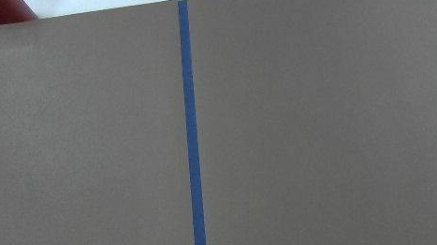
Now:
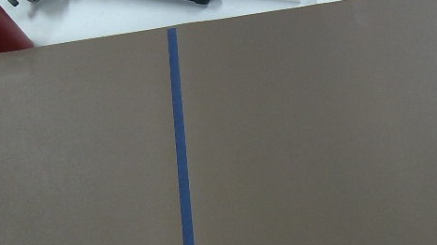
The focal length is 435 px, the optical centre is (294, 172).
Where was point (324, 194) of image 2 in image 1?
[342, 177]
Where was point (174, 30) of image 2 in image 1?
[185, 2]
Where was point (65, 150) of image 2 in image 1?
[71, 127]
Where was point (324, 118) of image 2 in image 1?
[342, 97]
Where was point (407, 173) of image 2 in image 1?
[430, 156]
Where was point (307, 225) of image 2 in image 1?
[324, 210]
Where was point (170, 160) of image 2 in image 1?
[180, 139]
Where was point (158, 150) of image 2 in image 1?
[167, 128]
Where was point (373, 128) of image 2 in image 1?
[395, 108]
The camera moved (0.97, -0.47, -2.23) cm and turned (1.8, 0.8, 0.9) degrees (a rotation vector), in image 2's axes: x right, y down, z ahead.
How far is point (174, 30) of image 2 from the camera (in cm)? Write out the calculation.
In image 1: (185, 2)
Lens distortion: small
With the camera's turn undone = (185, 2) rotated by (-1.8, -0.8, -0.9) degrees = (177, 19)
Parallax in y = 19 - 30 = -11 px
Pixels from centre = 19 - 172 = -153 px
Depth = (focal length * move down - pixels from centre * move ahead) / parallax = (435 * (-0.47) - (-153) * (-2.23)) / (-11) = (-204.45 - 341.19) / (-11) = -545.64 / (-11) = 49.6 cm
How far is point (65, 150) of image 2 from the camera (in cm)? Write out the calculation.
In image 1: (71, 127)
Lens distortion: small
With the camera's turn undone = (71, 127) rotated by (-1.8, -0.8, -0.9) degrees = (63, 144)
Parallax in y = 144 - 150 = -6 px, too small to triangulate
Depth ≈ 44.1 cm
